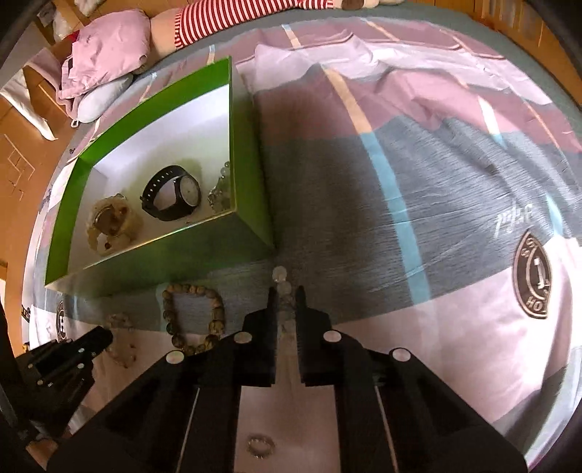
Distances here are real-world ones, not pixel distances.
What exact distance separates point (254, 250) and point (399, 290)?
0.333ft

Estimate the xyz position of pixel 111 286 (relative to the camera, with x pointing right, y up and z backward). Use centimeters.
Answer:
(-17.0, -4.8, -16.3)

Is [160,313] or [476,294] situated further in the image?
[160,313]

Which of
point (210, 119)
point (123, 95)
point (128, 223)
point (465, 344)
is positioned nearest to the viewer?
point (465, 344)

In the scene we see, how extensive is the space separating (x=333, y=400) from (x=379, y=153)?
0.646 feet

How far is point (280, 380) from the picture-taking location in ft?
0.43

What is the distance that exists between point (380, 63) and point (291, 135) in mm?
194

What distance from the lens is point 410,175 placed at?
6.34 inches

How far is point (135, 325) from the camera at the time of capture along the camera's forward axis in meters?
0.17

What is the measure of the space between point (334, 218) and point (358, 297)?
5.9 centimetres

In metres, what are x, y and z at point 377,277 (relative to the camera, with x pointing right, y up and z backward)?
(0.061, -0.027, -0.142)

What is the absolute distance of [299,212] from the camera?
0.17 m

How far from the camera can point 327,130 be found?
0.20m

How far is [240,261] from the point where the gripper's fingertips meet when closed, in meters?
0.05

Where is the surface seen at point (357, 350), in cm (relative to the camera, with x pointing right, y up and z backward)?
(2.2, -3.6, -6.3)

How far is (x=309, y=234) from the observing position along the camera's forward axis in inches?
6.46

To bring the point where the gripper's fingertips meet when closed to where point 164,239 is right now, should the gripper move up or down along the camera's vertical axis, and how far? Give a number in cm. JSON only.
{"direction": "up", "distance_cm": 3.5}

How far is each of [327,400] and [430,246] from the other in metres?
0.13

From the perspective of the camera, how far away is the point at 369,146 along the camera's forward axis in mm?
180

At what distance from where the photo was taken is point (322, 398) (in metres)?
0.12

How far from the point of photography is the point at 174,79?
35.9cm

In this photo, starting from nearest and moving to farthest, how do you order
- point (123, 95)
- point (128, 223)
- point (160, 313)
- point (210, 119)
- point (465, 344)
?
1. point (465, 344)
2. point (160, 313)
3. point (128, 223)
4. point (210, 119)
5. point (123, 95)

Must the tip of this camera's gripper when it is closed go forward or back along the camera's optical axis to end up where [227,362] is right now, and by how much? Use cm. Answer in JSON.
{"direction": "back", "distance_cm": 6.9}

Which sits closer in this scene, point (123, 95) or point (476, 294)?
point (476, 294)

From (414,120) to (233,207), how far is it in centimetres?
17.3

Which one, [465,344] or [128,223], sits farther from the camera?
[128,223]

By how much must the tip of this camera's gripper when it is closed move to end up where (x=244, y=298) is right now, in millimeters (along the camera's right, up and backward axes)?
(-33, -8, -29)
